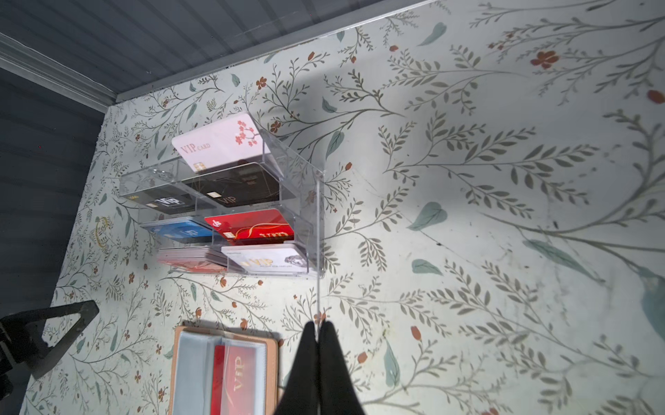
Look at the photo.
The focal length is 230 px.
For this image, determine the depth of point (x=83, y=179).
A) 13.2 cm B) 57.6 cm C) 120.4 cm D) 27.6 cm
B

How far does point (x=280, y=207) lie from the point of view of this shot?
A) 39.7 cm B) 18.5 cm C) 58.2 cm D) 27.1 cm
B

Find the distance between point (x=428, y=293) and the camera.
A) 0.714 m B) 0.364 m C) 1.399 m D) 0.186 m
D

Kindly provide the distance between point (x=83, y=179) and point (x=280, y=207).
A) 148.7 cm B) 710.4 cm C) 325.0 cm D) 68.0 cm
D

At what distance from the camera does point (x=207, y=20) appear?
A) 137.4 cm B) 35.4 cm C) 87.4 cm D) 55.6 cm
B

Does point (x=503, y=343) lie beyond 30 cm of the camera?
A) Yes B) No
B

